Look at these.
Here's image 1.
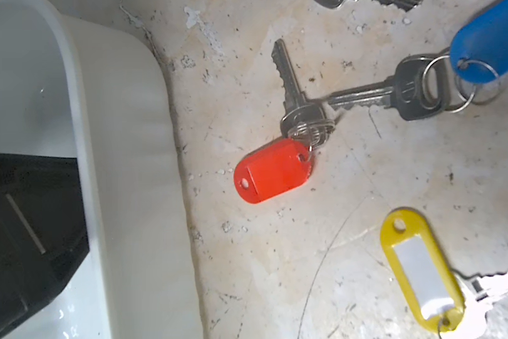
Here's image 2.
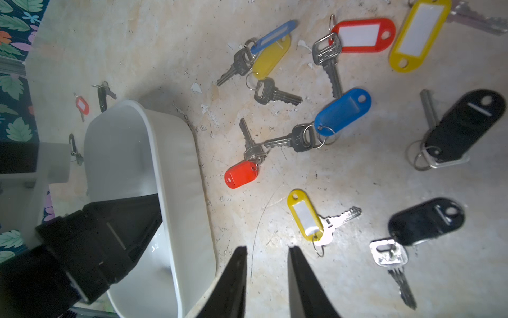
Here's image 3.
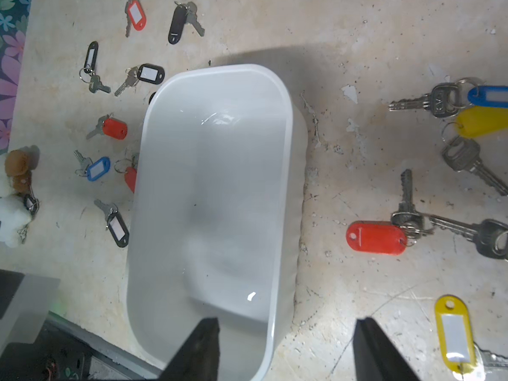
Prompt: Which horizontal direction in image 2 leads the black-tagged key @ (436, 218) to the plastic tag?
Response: left

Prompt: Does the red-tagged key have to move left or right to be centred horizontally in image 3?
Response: left

